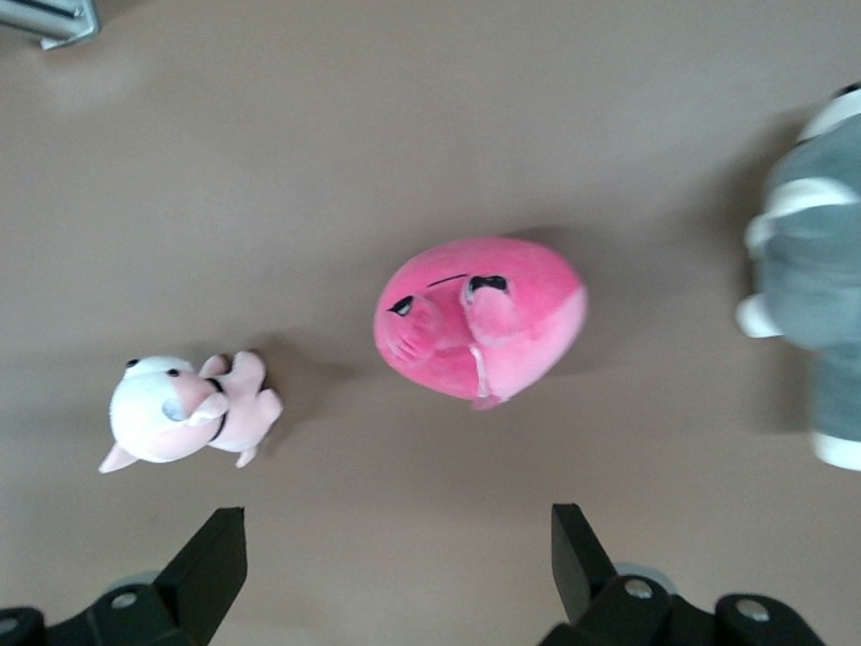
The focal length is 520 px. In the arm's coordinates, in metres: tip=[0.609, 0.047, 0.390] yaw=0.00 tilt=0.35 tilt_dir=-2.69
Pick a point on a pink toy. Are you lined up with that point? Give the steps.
Pink toy: at (479, 315)
Spot straight below the gripper: (511, 334)
Gap right in the picture ~ -0.022 m
Gap up in the picture ~ 0.012 m
Picture right, in the arm's axes = (cos(yaw), sin(yaw)) = (cos(0.00), sin(0.00)) = (1.000, 0.000)
Picture up, in the arm's axes = (-sin(yaw), cos(yaw)) = (0.000, 1.000)
Move = gap right * picture right + gap up * picture up = -0.022 * (1.000, 0.000) + 0.012 * (0.000, 1.000) = (-0.022, 0.012) m
New position = tip + move = (0.609, 0.047) + (-0.022, 0.012) = (0.587, 0.059) m
Distance to move = sqrt((-0.022)**2 + 0.012**2) = 0.025 m
Lined up (within 0.02 m)? 0.025 >= 0.02, so no
